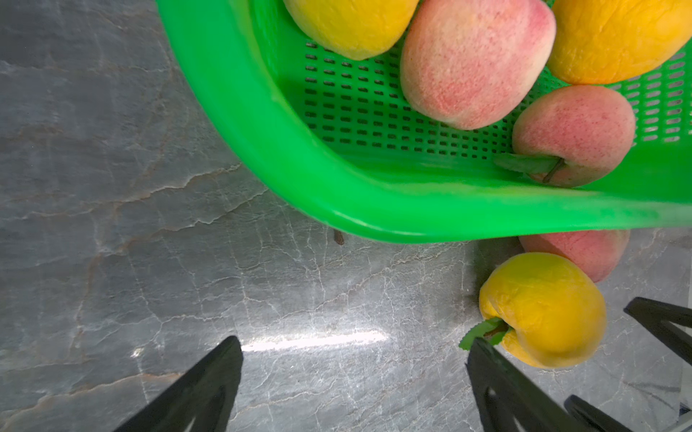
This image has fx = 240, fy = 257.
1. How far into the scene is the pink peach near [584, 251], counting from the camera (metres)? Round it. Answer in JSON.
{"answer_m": 0.18}
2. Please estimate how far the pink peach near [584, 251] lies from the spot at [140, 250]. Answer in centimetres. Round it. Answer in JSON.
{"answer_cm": 28}
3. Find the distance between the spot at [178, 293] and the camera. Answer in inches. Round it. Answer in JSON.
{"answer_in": 5}
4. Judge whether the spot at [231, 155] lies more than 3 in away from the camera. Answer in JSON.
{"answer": true}
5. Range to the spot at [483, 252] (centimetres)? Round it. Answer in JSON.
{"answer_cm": 22}
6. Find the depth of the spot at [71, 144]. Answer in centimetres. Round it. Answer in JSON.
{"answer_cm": 11}
